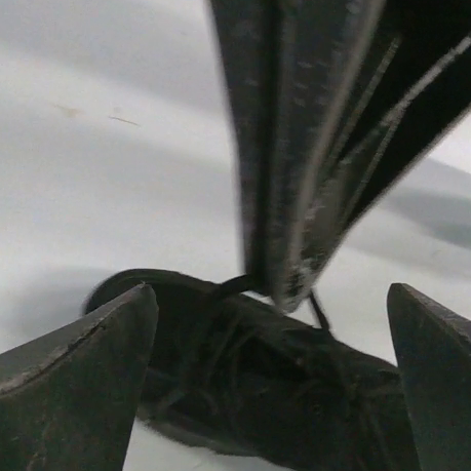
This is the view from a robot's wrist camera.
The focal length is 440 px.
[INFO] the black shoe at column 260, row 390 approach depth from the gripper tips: 0.005 m
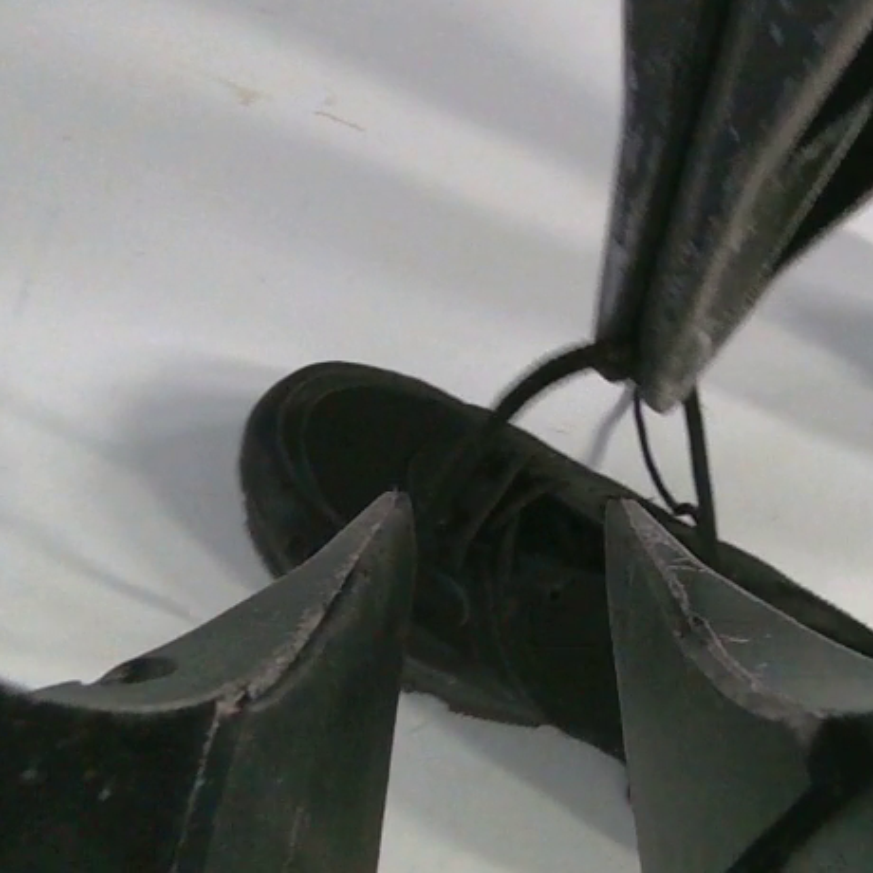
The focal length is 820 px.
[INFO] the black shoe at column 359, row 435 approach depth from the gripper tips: 0.085 m
